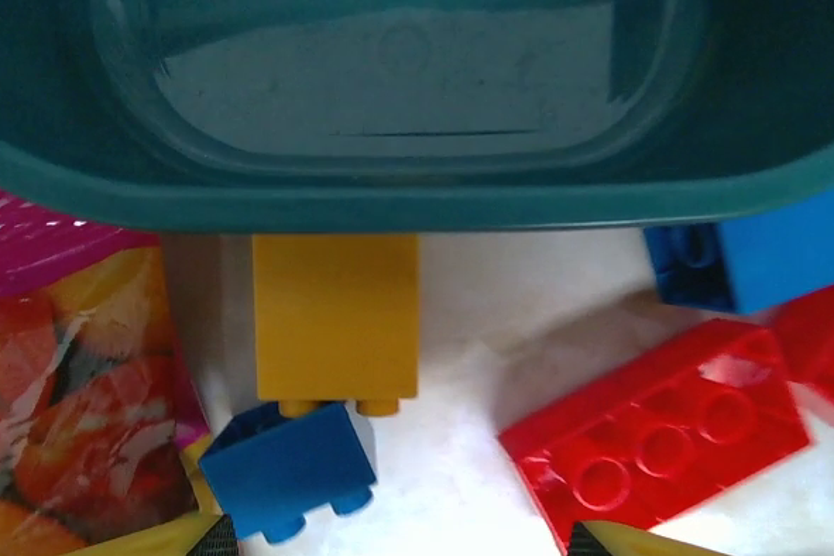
On which side of the small blue brick @ (297,467) does the gripper appear in the picture, right or left?
Answer:
Right
Moving the small blue brick @ (297,467) toward the candy bag @ (55,383): is that a move to the left or to the right in this view?
Answer:
Left
If the robot picked up the teal tray @ (381,198), which horizontal direction would it need to carry it to reach the candy bag @ (55,383)?
Answer:
Left
Would reaching the yellow brick @ (339,318) require the gripper fingertips to move farther than 2 centimeters in a straight line?
Answer:
Yes
The teal tray @ (381,198) is fixed in place. Closer to the camera or farther from it: which way does the yellow brick @ (339,318) have to go to reach it?
Answer:
Closer
If someone slid the small blue brick @ (297,467) over to the yellow brick @ (339,318), would it travel up or down in the frame?
Answer:
Up
In this wrist-camera image, is the small blue brick @ (297,467) closer to the camera than the teal tray @ (381,198) or farther from it?
Answer:
Farther
